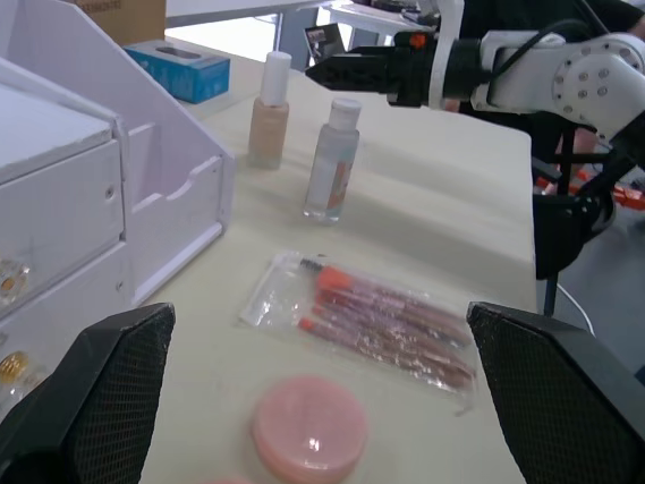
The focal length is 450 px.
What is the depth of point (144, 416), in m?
0.081
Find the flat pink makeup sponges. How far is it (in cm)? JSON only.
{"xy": [308, 432], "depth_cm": 21.8}
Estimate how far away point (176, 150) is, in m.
0.324
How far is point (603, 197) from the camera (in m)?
0.975
